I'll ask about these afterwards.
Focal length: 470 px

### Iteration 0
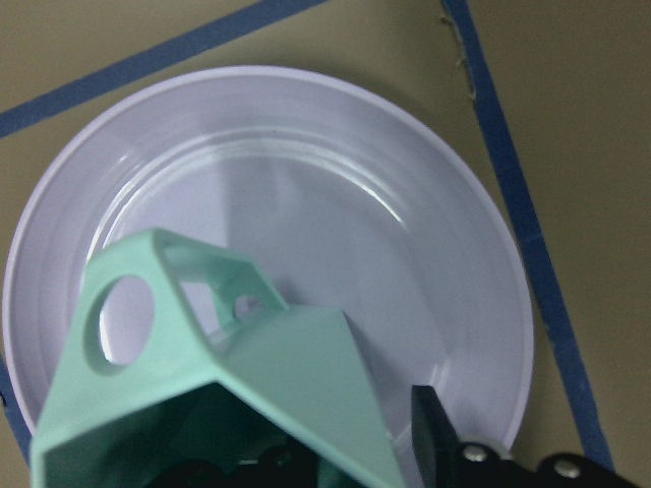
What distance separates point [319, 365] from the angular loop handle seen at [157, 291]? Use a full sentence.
The direct distance between point [319, 365] and the angular loop handle seen at [157, 291] works out to 5.0 cm.

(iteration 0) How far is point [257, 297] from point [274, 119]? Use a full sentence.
The 3D distance between point [257, 297] and point [274, 119] comes to 7.0 cm.

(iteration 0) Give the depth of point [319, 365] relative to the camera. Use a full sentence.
The distance between the lens and point [319, 365] is 13.0 cm.


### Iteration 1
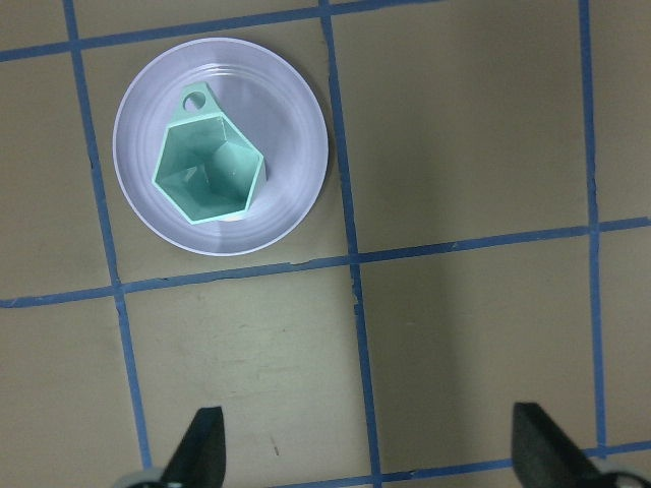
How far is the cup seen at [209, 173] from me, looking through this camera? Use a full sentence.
The camera is separated from the cup seen at [209, 173] by 46.0 cm.

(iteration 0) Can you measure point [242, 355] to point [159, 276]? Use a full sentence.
The actual distance between point [242, 355] and point [159, 276] is close to 2.6 cm.

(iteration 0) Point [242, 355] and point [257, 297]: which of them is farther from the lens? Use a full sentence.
Of point [242, 355] and point [257, 297], the one sitting further away is point [257, 297].

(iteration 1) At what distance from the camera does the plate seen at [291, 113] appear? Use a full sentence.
The distance from the camera to the plate seen at [291, 113] is 45.1 cm.

